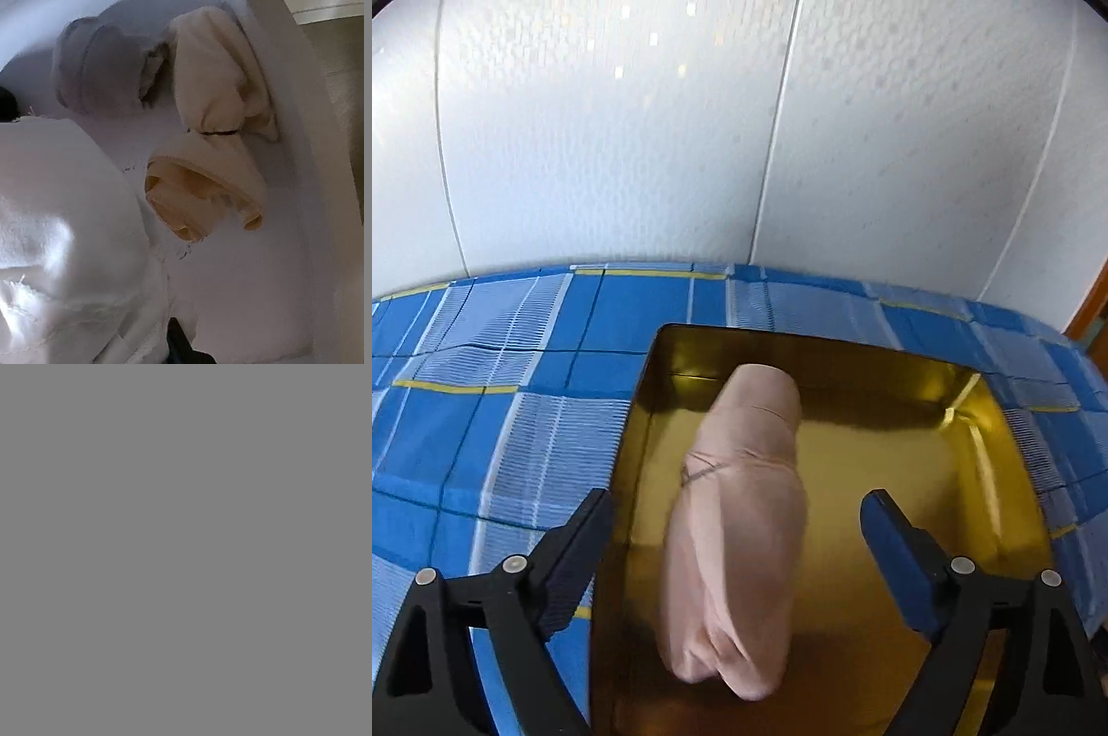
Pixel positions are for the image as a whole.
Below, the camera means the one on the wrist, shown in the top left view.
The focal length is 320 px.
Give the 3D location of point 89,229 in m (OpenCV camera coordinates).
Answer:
(-0.022, 0.011, 0.072)

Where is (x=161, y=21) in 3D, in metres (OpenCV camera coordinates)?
(-0.006, -0.103, 0.187)

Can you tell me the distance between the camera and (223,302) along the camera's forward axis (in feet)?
0.635

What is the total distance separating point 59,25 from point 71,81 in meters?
0.071

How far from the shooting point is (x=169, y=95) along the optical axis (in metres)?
0.191

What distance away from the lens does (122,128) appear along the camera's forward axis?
20.0cm

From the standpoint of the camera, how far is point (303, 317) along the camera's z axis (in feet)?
0.585

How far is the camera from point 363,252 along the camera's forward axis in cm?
11.0

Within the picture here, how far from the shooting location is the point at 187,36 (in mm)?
160

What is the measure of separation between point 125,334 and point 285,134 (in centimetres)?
12.8

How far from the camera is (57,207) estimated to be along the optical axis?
7.0 centimetres

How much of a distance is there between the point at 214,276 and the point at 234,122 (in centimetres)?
9.6

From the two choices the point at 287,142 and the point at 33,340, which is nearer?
the point at 33,340

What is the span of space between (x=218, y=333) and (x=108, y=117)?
6.22 inches

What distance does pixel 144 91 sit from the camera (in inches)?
7.03

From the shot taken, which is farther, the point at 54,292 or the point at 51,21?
the point at 51,21

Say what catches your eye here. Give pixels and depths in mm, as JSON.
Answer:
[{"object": "white drawer", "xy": [263, 272], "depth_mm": 186}]

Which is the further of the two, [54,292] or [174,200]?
[174,200]
